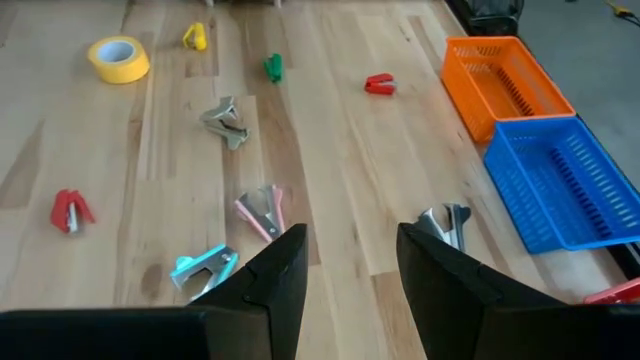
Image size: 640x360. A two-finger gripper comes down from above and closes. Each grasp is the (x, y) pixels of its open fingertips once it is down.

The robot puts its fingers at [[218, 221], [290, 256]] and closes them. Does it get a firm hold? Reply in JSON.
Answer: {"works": false, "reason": "slips"}

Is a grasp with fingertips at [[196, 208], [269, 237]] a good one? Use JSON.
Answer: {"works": false, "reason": "slips"}

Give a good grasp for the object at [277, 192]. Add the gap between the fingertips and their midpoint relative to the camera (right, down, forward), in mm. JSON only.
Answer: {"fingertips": [[227, 197], [299, 225]], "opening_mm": 79, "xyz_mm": [-65, 31, 328]}

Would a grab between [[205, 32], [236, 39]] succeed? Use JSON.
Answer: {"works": false, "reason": "finger_hits_object"}

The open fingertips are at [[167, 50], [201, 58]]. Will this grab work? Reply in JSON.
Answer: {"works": false, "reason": "misses"}

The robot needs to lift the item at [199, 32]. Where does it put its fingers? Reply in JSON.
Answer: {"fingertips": [[176, 33], [220, 45]]}

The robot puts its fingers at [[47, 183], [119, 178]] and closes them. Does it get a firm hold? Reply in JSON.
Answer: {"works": false, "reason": "misses"}

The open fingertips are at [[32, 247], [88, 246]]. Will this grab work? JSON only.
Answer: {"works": false, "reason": "misses"}

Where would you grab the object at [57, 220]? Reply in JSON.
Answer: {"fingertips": [[47, 214], [99, 215]]}

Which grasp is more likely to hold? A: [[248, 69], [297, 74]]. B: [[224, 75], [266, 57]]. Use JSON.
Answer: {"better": "A", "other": "misses"}

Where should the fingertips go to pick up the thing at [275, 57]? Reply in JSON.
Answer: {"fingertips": [[258, 72], [289, 69]]}

